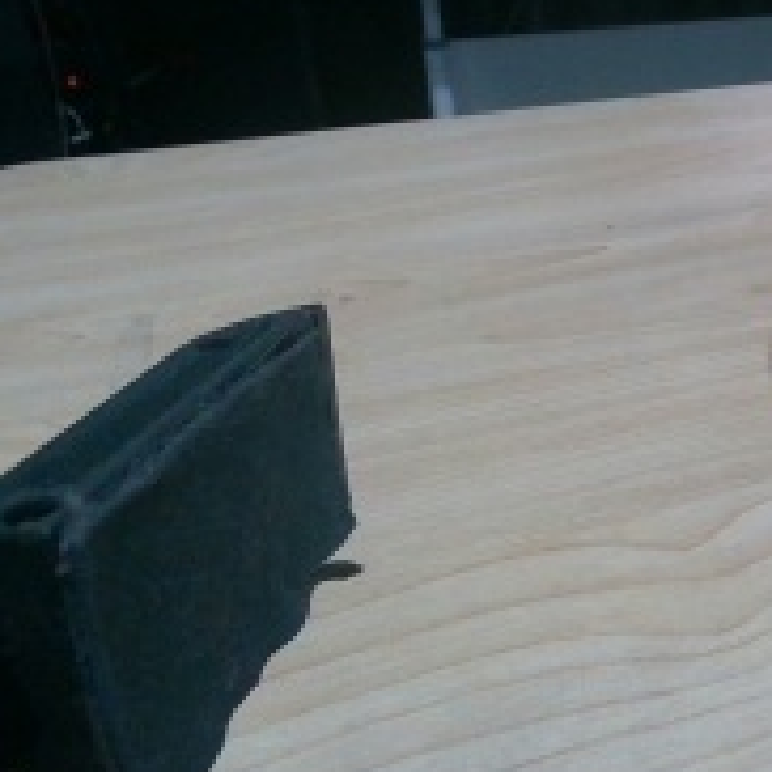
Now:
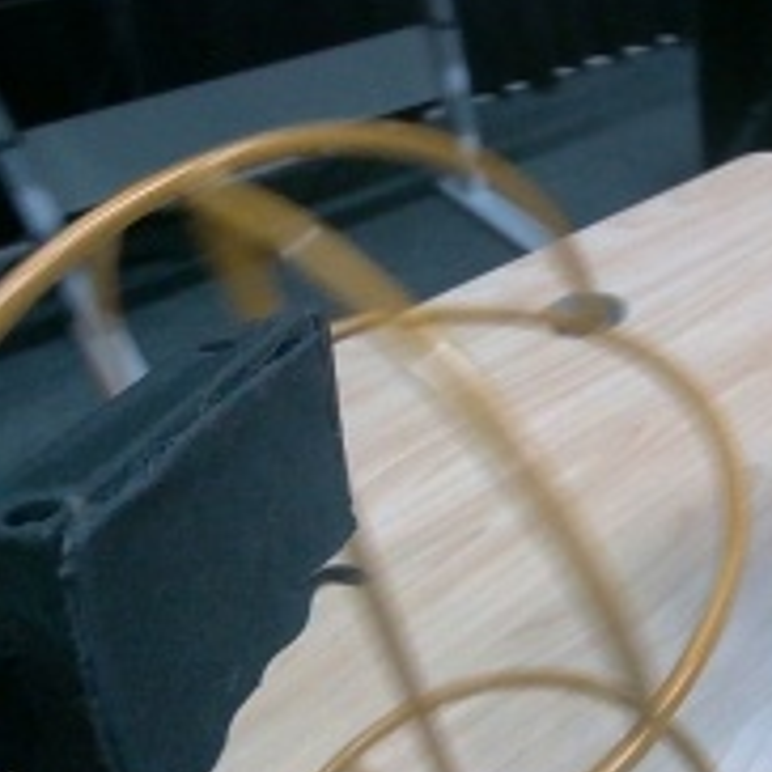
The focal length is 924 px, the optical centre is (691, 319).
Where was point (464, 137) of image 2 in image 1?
out of view
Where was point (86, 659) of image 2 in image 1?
on the gripper
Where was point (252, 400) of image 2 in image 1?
on the gripper
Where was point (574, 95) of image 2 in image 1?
out of view
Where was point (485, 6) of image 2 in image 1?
out of view
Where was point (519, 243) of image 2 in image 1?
out of view
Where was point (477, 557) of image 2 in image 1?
out of view
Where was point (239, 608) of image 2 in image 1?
on the gripper
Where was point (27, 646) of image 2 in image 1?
on the gripper
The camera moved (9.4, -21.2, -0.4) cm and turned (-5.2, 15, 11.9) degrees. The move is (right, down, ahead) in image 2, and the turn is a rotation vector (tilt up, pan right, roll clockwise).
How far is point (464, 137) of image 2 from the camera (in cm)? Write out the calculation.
In image 1: out of view, so can't triangulate
Estimated depth ≈ 191.9 cm
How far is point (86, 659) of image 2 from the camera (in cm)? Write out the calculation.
In image 1: it moves with the camera, so can't triangulate
Estimated depth ≈ 5.7 cm
